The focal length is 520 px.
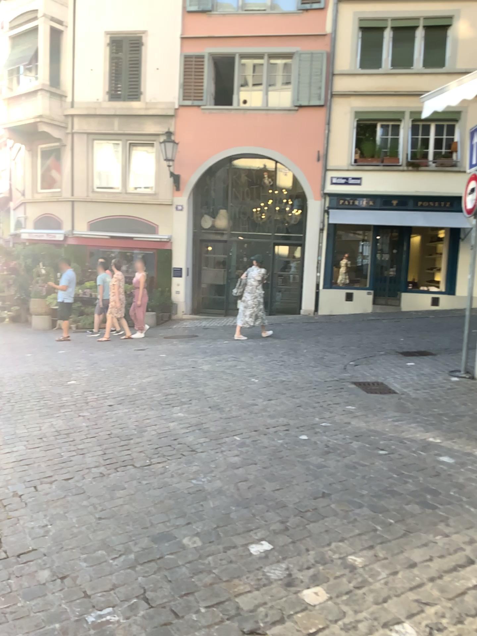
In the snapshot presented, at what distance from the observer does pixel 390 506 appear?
9.57 feet

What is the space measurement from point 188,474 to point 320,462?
3.01 feet

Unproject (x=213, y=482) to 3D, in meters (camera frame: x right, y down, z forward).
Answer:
(-0.15, 1.08, 3.30)

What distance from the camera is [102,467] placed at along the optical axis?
11.8 feet

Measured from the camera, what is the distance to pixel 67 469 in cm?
357

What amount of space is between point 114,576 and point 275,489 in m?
1.18

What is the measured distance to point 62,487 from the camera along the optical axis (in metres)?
3.28

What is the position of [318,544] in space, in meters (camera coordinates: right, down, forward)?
(0.38, 1.11, 2.50)

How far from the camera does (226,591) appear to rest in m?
2.14

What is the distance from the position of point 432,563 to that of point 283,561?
65cm

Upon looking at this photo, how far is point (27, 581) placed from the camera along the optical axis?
88.8 inches

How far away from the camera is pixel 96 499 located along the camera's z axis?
308 centimetres

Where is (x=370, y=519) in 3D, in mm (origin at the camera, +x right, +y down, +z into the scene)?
(700, 1098, 2766)

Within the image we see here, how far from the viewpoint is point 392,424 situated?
4.53m

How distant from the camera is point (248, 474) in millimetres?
3416
